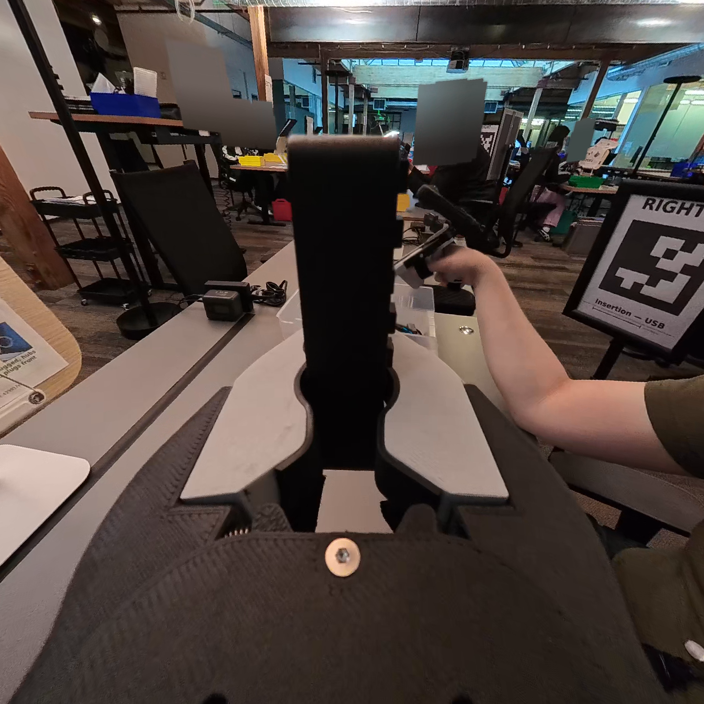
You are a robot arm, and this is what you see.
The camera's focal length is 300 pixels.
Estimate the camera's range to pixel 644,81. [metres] 4.926 metres
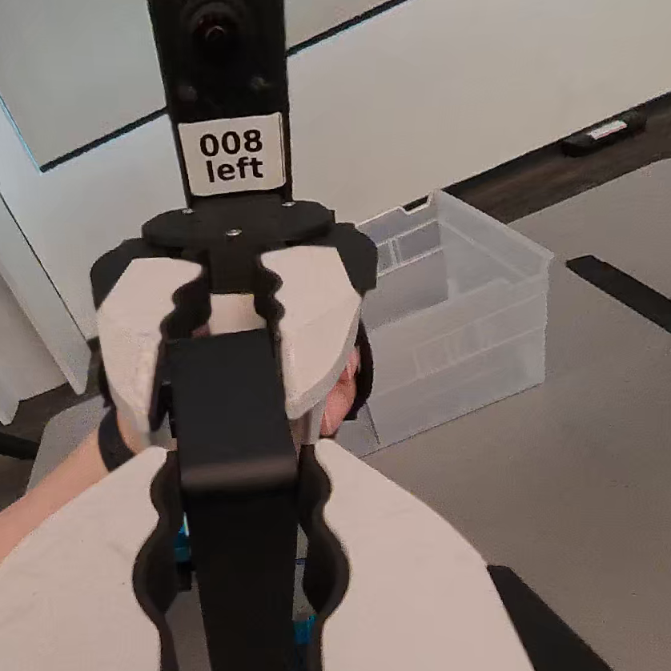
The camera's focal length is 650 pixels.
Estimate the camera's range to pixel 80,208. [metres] 2.781 metres
